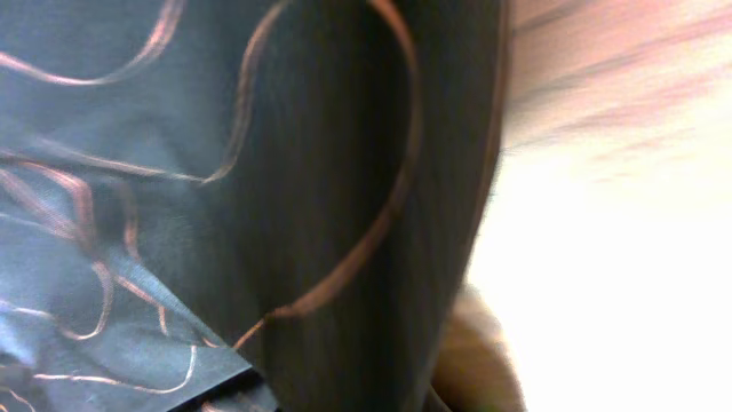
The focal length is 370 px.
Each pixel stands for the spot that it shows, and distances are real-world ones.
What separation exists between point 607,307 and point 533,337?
2.1cm

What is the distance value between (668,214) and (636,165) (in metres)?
0.015

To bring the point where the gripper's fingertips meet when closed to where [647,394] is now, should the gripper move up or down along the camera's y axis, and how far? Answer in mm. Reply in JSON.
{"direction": "down", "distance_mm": 24}

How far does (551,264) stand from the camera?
0.090 metres

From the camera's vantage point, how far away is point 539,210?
0.267 feet

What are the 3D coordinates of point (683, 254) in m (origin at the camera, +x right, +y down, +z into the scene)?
(0.072, 0.011, 0.083)

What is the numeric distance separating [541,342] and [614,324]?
0.064 feet

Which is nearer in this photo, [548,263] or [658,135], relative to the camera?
[658,135]

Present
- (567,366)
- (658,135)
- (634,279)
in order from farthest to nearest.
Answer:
(567,366)
(634,279)
(658,135)

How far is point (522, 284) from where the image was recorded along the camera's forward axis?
0.095 meters

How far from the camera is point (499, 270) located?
93 millimetres

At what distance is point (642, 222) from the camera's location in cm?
8.0

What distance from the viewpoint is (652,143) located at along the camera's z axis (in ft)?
0.227

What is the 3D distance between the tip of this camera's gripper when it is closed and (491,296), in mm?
36

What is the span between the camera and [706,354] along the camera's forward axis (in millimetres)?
100

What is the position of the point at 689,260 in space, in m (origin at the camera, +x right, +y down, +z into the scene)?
(0.074, 0.013, 0.083)

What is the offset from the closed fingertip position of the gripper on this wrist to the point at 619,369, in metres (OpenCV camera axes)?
(0.076, 0.014, 0.014)

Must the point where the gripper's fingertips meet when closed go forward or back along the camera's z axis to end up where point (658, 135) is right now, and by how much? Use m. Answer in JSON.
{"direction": "back", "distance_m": 0.026}

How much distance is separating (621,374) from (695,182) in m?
0.068

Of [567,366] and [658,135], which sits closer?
[658,135]

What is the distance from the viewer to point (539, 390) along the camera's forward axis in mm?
121

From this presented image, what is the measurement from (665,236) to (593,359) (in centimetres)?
4.8

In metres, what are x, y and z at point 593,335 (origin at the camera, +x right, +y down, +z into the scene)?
(0.064, 0.037, 0.103)

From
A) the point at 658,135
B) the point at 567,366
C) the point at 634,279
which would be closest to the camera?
the point at 658,135

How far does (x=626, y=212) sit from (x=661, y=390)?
0.072 m

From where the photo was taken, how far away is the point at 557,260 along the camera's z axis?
0.293ft
